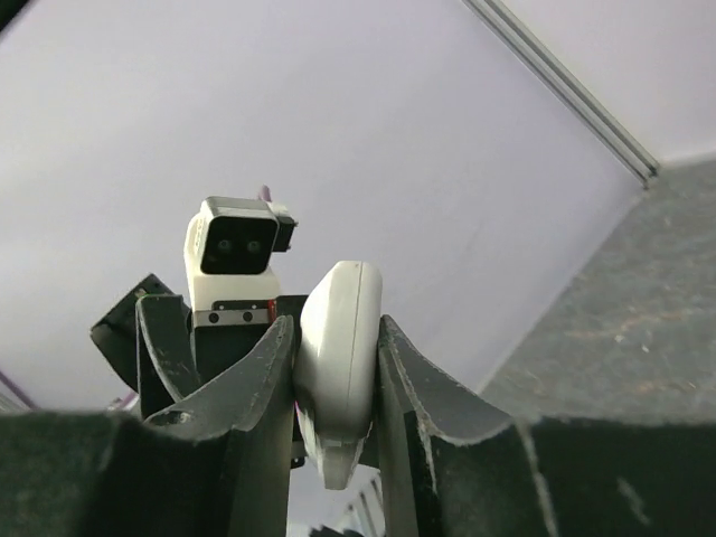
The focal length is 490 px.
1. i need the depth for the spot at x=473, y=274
That's 0.854 meters.
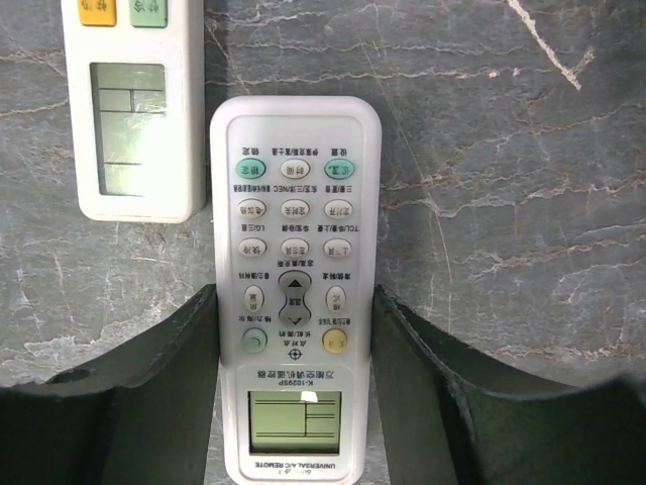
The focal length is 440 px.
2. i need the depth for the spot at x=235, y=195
That's 0.125 meters.
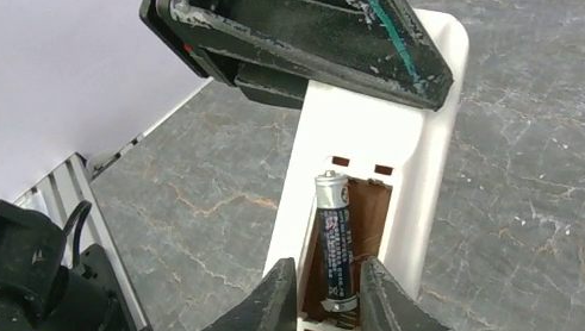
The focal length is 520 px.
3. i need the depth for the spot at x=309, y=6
That's 0.161 meters.
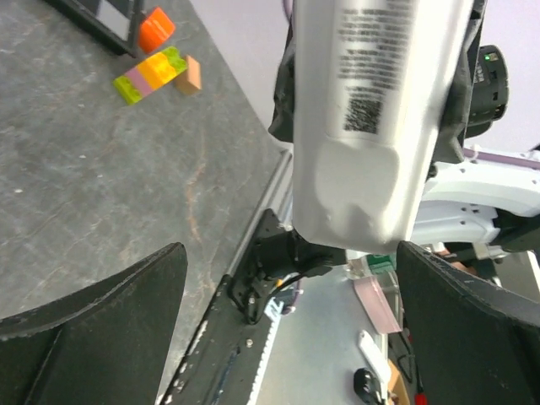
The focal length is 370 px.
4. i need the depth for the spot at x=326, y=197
That's 0.139 meters.
